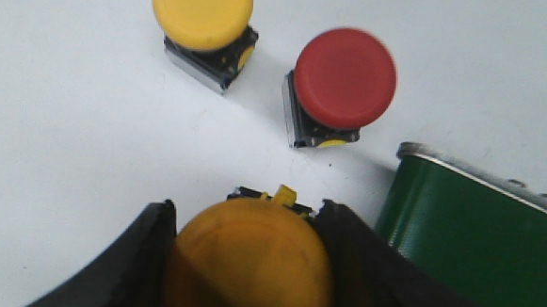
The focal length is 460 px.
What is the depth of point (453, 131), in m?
0.248
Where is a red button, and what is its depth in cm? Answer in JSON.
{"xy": [345, 73], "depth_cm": 17.4}
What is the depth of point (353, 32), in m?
0.176
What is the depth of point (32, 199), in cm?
23.8
